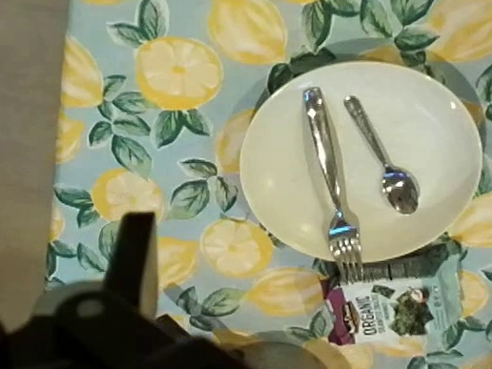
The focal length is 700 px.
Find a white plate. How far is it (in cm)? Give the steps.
Position in the image: (418, 112)
Endpoints: (242, 153), (480, 169)
Size in the image = sqrt((480 - 242)^2 + (169 - 153)^2) = 239 px
Actual size ≈ 21.8 cm
Distance from the camera = focal length * actual size / size in the image = 700 * 21.8 / 239 = 63.8 cm
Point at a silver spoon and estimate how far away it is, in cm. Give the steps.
Position in the image: (400, 189)
Endpoints: (345, 105), (415, 211)
Size in the image = sqrt((415 - 345)^2 + (211 - 105)^2) = 127 px
Actual size ≈ 12.4 cm
Distance from the camera = focal length * actual size / size in the image = 700 * 12.4 / 127 = 68.3 cm
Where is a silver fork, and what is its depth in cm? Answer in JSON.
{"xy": [341, 229], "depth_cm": 68.0}
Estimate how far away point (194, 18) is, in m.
0.610
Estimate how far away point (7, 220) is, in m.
1.687
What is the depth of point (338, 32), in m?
0.607
